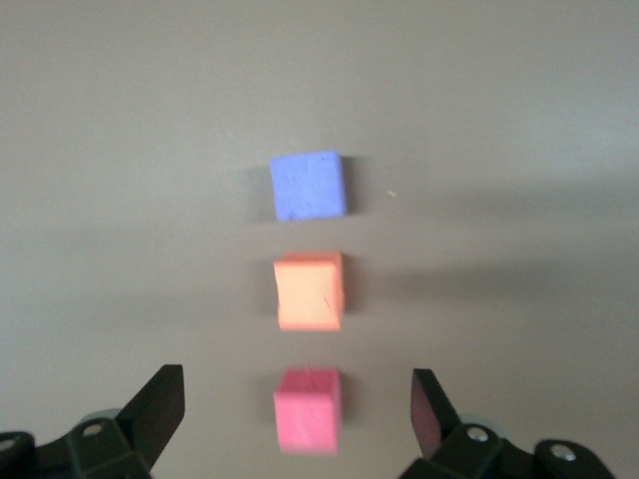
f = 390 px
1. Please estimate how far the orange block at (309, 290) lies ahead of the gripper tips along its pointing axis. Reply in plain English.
Approximately 20.6cm.
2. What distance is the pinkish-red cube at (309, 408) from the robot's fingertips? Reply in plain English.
24.8cm in a straight line.
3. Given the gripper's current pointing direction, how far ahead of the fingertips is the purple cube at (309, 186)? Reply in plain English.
19.8cm ahead.
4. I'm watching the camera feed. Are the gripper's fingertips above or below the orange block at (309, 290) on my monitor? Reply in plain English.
In the image, the gripper's fingertips are below the orange block at (309, 290).
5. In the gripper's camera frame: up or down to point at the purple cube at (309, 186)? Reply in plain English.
Move the hand up.
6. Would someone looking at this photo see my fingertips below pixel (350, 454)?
No.
